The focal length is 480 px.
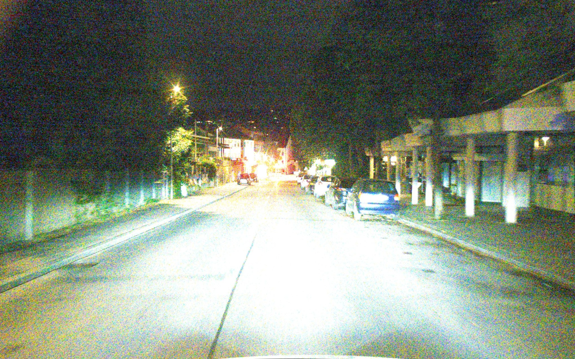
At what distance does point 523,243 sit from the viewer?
10.3 metres

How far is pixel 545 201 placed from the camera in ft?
51.6

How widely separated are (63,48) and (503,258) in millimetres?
12055

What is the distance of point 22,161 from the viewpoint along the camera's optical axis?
1327 centimetres

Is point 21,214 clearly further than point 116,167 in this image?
No

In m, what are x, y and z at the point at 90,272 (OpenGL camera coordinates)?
(-3.24, -1.47, -7.76)

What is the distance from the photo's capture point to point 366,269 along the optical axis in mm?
7790

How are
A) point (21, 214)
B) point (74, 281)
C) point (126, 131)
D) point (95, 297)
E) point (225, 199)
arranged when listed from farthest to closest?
1. point (225, 199)
2. point (126, 131)
3. point (21, 214)
4. point (74, 281)
5. point (95, 297)

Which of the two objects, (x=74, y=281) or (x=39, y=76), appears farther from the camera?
(x=39, y=76)

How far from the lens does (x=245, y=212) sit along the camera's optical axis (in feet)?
62.4

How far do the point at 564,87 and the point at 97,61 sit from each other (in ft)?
41.2

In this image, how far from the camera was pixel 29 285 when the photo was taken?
6.96 m

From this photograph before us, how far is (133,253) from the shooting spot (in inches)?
380

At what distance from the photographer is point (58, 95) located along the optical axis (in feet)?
47.4

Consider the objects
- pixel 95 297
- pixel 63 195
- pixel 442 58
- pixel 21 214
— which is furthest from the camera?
pixel 442 58

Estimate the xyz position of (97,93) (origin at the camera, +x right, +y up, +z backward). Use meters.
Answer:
(-5.81, 2.35, -14.43)

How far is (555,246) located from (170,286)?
7508mm

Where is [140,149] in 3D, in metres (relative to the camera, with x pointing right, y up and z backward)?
(-6.50, 1.10, -20.68)

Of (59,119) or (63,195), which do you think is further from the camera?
(59,119)

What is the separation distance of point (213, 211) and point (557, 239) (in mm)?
13419

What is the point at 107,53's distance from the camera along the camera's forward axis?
14734 millimetres

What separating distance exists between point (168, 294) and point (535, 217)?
12966mm

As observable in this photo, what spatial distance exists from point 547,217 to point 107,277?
13.1 meters
